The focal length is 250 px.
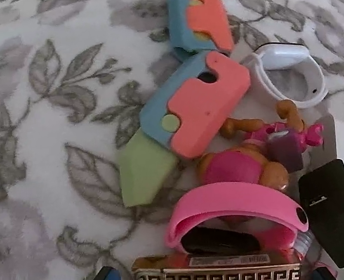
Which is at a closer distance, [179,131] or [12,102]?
[179,131]

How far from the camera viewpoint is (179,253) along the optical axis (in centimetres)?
11.7

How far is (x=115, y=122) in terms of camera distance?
15.0 centimetres

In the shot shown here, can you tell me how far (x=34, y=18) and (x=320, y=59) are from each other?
0.810 feet

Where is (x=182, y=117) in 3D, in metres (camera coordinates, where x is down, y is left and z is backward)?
(-0.012, -0.005, -0.133)

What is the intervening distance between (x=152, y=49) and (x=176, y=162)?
0.089 metres

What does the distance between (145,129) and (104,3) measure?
131mm

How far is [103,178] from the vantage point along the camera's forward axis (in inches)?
5.43

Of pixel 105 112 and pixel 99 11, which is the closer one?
pixel 105 112

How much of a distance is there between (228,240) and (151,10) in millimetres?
176

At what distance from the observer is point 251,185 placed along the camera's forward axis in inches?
3.97

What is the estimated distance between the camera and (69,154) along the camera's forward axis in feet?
0.463

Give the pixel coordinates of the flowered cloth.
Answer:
(8, 132)

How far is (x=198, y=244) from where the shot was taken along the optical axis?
120 millimetres

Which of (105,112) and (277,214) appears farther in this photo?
(105,112)

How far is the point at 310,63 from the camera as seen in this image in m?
0.158

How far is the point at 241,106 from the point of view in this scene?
0.161 m

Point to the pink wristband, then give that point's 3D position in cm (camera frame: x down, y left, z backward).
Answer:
(239, 206), at (2.6, -2.7, -9.5)

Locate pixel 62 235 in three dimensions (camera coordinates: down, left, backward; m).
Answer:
(0.049, 0.063, -0.125)
